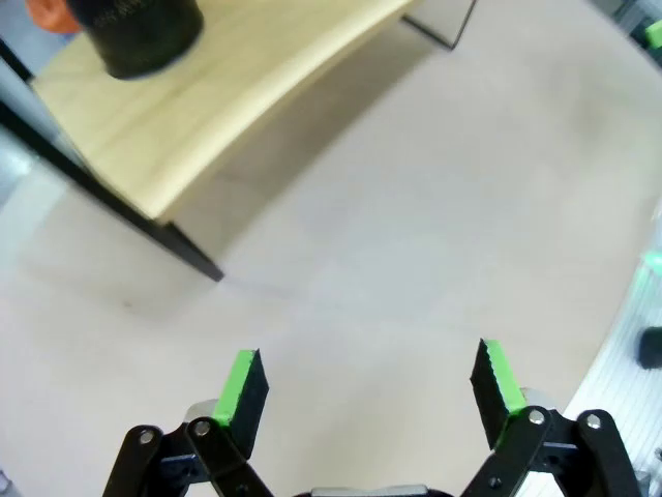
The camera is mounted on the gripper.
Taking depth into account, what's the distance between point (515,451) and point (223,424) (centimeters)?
about 7.8 centimeters
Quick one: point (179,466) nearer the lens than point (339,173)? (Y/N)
Y
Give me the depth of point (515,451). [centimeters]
about 7.5 centimeters
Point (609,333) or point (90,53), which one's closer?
point (90,53)
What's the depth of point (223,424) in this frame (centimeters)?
about 9.5 centimeters
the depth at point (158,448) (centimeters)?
about 8.3 centimeters
